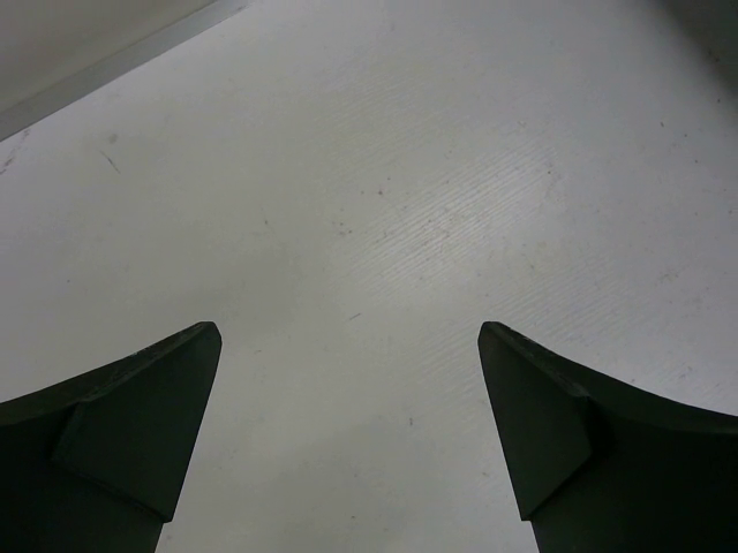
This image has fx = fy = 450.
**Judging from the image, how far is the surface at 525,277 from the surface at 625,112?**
16.2cm

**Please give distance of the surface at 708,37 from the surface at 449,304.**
31.4cm

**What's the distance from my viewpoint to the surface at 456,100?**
36.2cm

